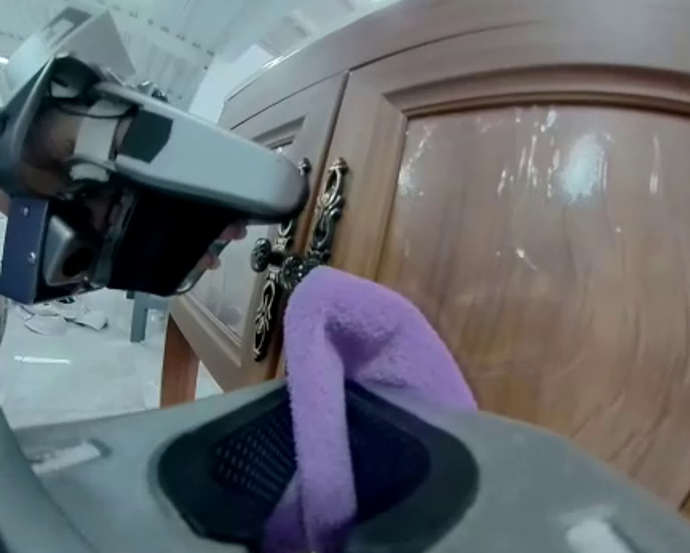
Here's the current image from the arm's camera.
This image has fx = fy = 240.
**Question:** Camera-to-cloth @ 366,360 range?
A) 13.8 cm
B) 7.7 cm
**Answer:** B

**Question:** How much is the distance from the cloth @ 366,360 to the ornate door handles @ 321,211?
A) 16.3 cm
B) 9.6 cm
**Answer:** B

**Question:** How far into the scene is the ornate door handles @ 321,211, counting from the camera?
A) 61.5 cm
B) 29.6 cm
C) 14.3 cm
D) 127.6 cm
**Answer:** C

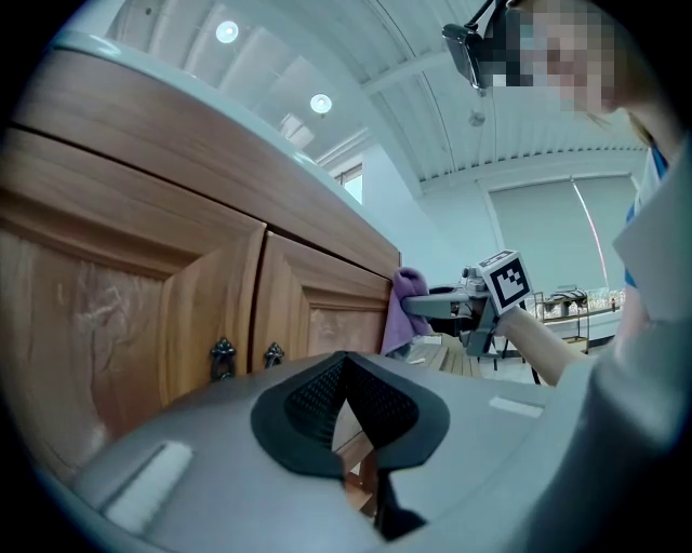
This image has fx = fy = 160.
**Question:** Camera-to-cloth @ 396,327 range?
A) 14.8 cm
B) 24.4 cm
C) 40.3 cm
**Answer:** B

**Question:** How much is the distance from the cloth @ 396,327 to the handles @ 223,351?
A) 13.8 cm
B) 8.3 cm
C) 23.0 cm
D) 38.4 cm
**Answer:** C

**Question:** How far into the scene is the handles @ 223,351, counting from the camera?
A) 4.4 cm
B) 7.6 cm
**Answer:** B

